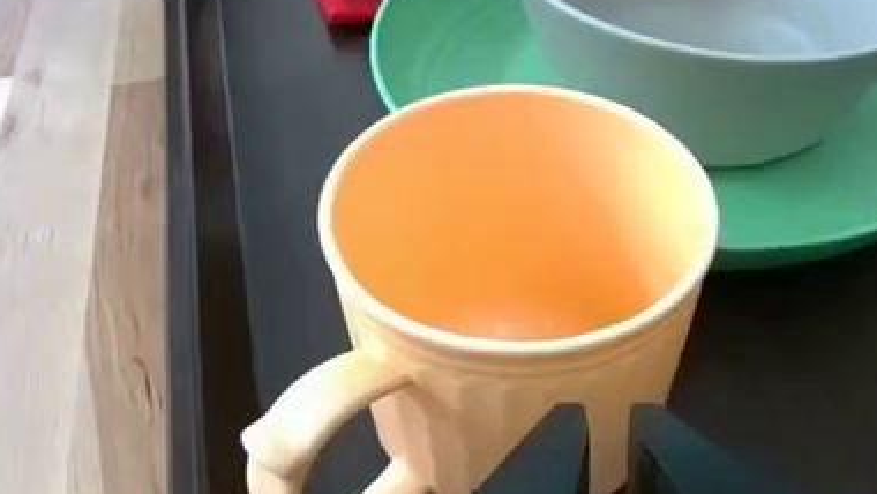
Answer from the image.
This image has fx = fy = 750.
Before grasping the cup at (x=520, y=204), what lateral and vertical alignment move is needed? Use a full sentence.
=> To aim the arm at the cup at (x=520, y=204), jog it 1.8 cm to the left and 1.2 cm up.
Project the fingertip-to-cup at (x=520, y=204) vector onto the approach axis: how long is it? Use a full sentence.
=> To be level with the cup at (x=520, y=204), the gripper must still advance 11.0 cm.
